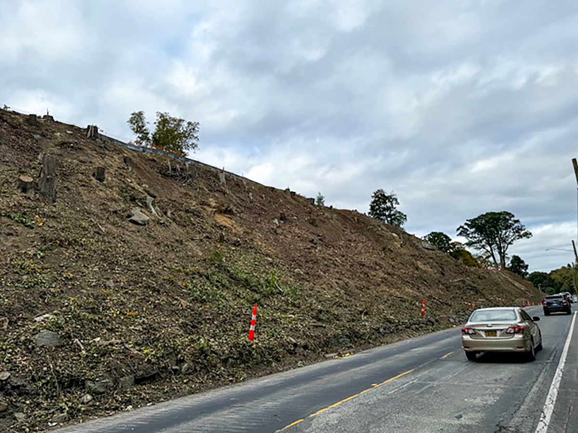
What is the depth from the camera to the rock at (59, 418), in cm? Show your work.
Edge pixels: (51, 420), (68, 416)
Physical size parallel to the image plane ≈ 27.9 cm
Size in the image = √((68 − 51)² + (420 − 416)²) = 17 px
Focal length ≈ 460 px
Depth = focal length × physical size / size in the image = 460 × 27.9 / 17 = 754.9 cm
